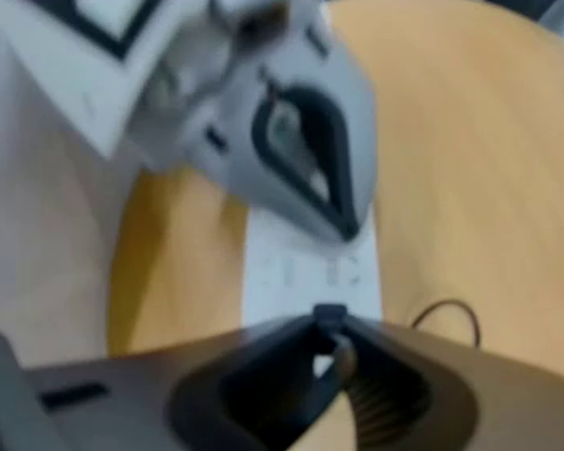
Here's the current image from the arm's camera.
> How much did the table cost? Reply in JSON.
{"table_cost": null, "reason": "The photo can't show what the table cost."}
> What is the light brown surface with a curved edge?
It is a wooden table top.
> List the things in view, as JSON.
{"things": ["wooden table", "grey and black robot grippers", "white strip with faint dark marks", "thin dark cable"]}
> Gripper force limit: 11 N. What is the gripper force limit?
The gripper force limit is 11 N.
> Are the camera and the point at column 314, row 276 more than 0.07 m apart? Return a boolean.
True
